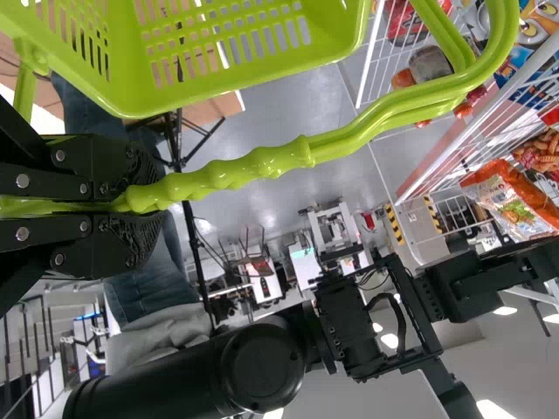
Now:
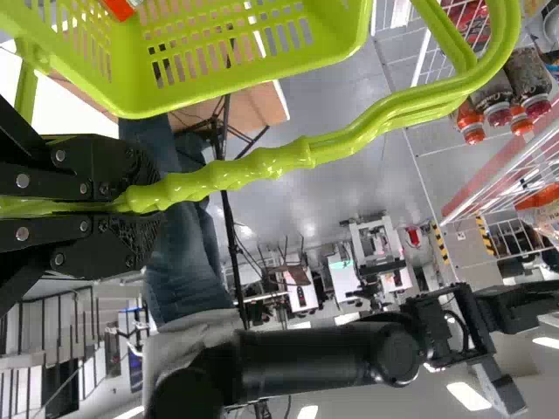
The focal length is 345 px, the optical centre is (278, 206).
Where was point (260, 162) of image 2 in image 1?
moved
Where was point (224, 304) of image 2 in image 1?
[190, 298]
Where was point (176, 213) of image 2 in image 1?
hidden
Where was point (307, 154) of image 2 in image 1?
moved
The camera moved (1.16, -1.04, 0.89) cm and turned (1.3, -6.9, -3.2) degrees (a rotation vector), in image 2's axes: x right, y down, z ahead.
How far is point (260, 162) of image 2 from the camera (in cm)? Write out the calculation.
Match in image 1: it moved, so can't triangulate
Depth ≈ 16.4 cm
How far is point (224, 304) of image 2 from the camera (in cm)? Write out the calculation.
Match in image 1: (190, 298)
Lens distortion: small
With the camera's turn undone = (190, 298) rotated by (-1.3, 6.9, 3.2) degrees = (228, 300)
Disparity in x = 228 − 224 = 4 px, too small to triangulate
Depth ≈ 122.6 cm
